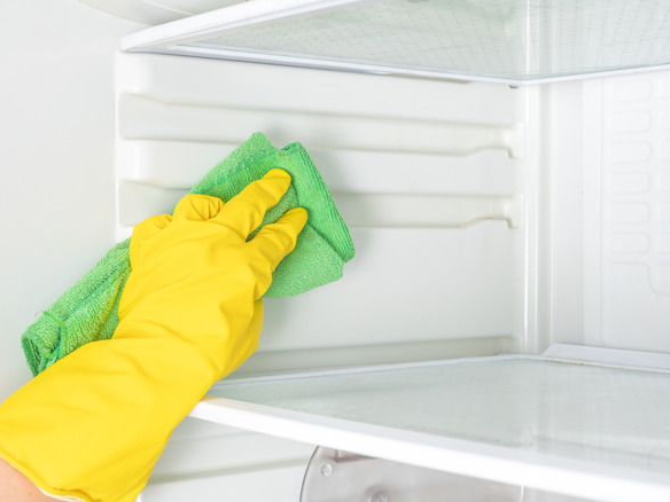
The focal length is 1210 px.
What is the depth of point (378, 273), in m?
1.069
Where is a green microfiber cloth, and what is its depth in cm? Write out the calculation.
Position in the image: (223, 183)
Opposite edges: (21, 342), (328, 193)
Size in pixels = sqrt((328 - 21)^2 + (342 - 193)^2) = 341 px
Actual size ≈ 27.0 cm
Distance from the camera = focal length * actual size / size in pixels = 1210 * 27.0 / 341 = 95.8 cm
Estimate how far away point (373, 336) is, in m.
1.066
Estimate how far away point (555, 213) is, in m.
1.156
